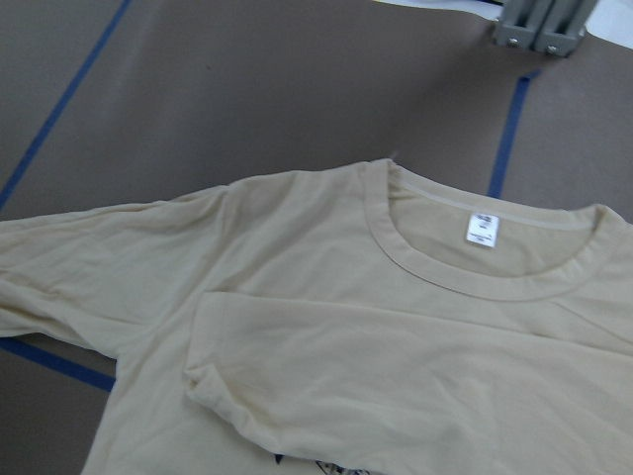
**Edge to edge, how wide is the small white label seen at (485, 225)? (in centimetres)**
Close to 2 centimetres.

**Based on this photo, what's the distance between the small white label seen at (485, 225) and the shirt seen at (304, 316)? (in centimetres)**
Roughly 15 centimetres.

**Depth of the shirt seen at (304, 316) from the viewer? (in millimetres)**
Around 337 millimetres.

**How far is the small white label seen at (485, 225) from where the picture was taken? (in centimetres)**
Its depth is about 35 centimetres.

